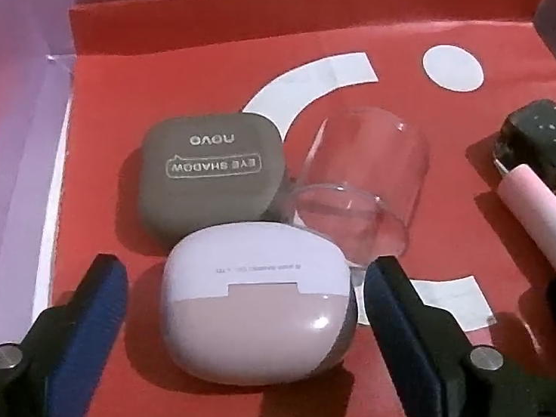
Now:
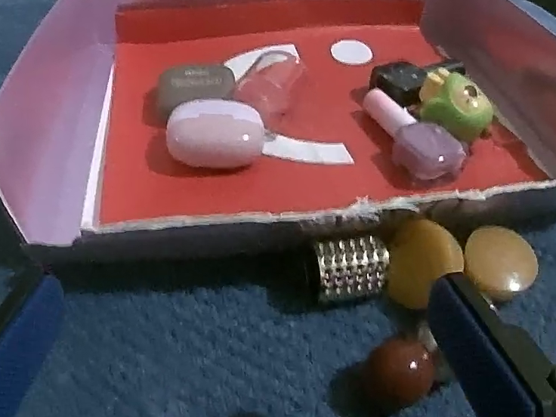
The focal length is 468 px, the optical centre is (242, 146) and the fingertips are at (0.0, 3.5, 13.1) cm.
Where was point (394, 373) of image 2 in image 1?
out of view
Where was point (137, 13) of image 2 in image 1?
[107, 5]
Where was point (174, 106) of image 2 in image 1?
[177, 235]
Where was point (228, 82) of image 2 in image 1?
[273, 161]
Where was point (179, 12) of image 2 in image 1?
[178, 0]
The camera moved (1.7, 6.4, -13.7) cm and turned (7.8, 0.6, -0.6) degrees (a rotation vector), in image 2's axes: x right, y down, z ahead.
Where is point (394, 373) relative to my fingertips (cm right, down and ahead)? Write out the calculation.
Match in image 1: out of view, so can't triangulate
Depth ≈ 14.0 cm
Right of the camera ≈ 5.2 cm
Down from the camera ≈ 7.8 cm
From the fingertips = (right, down, depth) - fingertips = (5.2, 7.8, 14.0) - (0.0, 3.5, 13.1) = (5.2, 4.3, 0.9) cm
Between the fingers? no
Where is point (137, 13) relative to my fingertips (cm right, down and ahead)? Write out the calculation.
Match in image 1: (107, 5)
Lens distortion: large, but it has little effect on this depth
Without the rotation = (107, 5) rotated by (-7.8, -0.6, 0.6) degrees = (107, 70)
Shift in y = 70 - 13 = 57 px
Pixels from centre = 70 - 146 = -76 px
Depth = (focal length · move down - pixels from centre · move ahead) / shift = (468 · 6.4 - (-76) · (-13.7)) / 57 = (2995.2 - 1041.2) / 57 = 1954 / 57 = 34.3 cm
Right of the camera ≈ -8.1 cm
Down from the camera ≈ -10.2 cm
From the fingertips = (right, down, depth) - fingertips = (-8.1, -10.2, 34.3) - (0.0, 3.5, 13.1) = (-8.1, -13.7, 21.2) cm
Between the fingers? no
